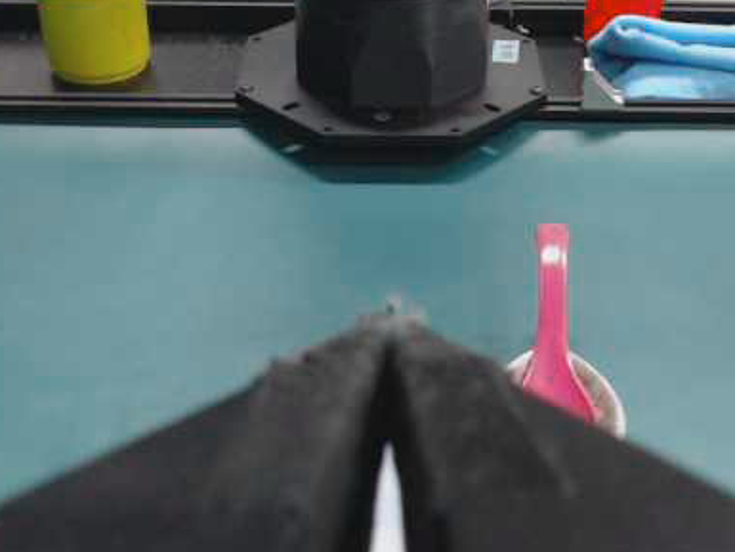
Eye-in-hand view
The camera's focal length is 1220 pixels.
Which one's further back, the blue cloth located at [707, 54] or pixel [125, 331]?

Probably the blue cloth located at [707, 54].

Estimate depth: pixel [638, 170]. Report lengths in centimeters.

Close to 76.0cm.

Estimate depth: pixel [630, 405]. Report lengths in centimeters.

Roughly 57.5cm.

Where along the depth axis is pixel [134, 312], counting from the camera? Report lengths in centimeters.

Its depth is about 63.1cm.

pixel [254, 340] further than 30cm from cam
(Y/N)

Y

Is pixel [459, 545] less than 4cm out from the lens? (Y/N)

N

